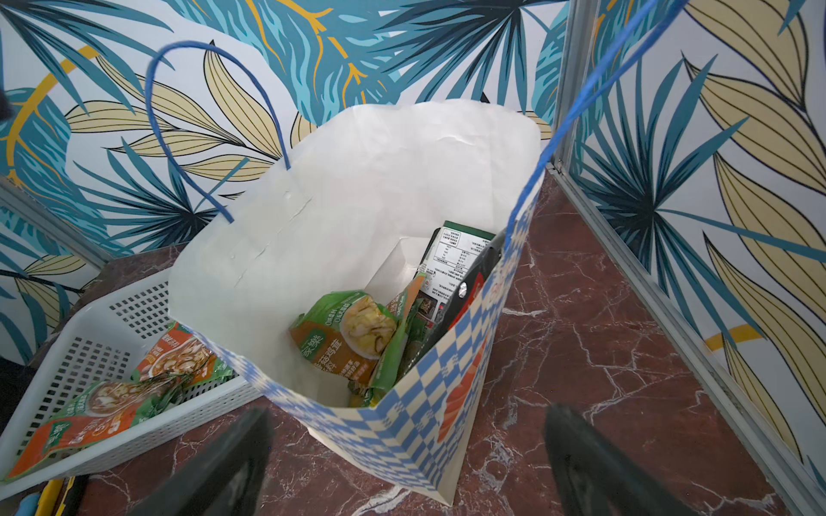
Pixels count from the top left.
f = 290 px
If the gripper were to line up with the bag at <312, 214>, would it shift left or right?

Left.

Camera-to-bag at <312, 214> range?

Roughly 12.7 in.

